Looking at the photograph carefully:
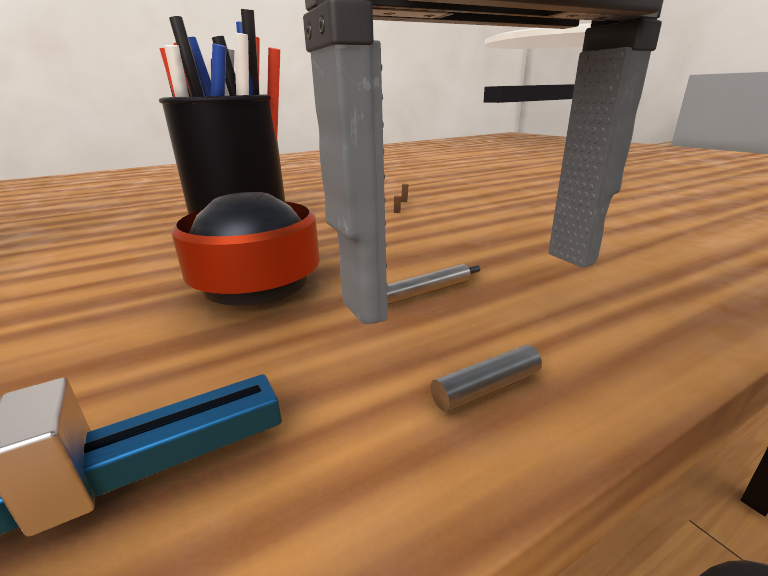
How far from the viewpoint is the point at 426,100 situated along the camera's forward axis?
85.60 inches

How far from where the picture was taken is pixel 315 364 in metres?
0.237

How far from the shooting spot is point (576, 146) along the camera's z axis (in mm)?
197

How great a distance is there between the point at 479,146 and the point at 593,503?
106.8 centimetres

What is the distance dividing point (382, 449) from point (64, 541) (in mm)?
119

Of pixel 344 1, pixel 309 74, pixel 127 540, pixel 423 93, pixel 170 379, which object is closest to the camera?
pixel 344 1

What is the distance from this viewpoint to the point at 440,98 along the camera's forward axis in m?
2.212

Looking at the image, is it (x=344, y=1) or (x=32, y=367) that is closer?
(x=344, y=1)

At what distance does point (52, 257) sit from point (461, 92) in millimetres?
2263

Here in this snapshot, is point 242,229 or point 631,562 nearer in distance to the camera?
point 242,229

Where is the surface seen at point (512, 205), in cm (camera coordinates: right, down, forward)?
(17.1, -11.0, 54.4)

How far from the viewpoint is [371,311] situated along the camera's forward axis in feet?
0.525

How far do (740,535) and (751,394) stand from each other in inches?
41.12

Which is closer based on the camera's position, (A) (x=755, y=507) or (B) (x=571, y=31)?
(B) (x=571, y=31)

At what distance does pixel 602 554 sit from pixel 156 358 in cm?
103.4

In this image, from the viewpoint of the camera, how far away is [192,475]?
170 mm

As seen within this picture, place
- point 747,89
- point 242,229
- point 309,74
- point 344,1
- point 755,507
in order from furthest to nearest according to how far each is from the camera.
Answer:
point 309,74 > point 747,89 > point 755,507 > point 242,229 > point 344,1

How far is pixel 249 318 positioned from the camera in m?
0.287

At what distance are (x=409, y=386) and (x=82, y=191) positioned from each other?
744 mm

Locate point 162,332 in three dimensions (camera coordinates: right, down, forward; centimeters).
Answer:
(-14.8, 3.0, 27.3)

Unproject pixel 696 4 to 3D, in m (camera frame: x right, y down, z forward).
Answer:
(1.268, -1.150, 1.663)

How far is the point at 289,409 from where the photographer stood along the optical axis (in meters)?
0.204

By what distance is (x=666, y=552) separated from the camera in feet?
2.913
